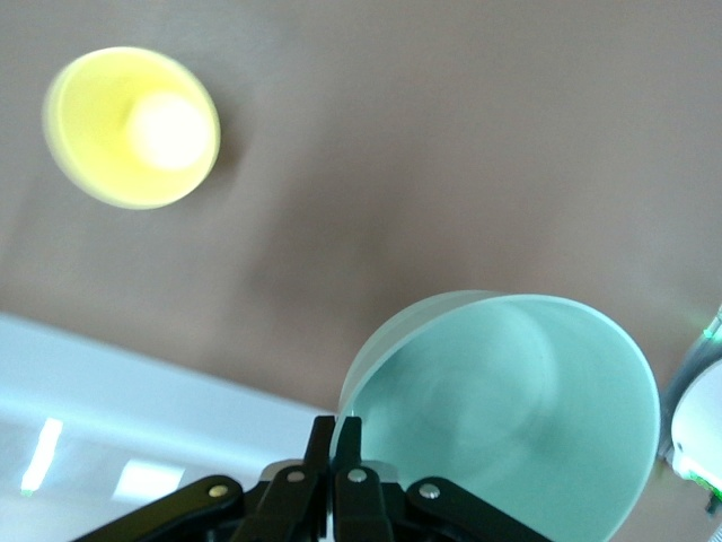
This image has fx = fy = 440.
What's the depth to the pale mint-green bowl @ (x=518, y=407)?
approx. 20.2 cm

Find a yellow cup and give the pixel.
(x=132, y=127)

